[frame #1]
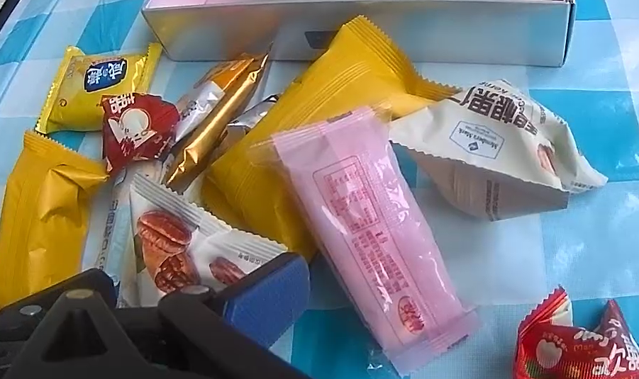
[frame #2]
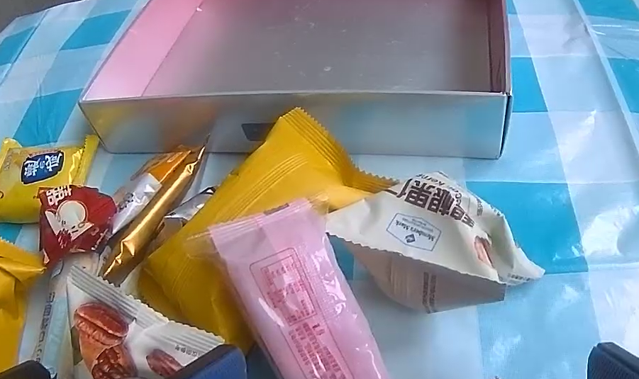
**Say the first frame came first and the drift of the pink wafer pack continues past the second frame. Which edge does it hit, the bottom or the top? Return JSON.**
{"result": "the bottom"}

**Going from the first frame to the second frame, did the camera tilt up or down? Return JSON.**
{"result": "up"}

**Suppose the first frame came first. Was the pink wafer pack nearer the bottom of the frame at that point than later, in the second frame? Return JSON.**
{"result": "no"}

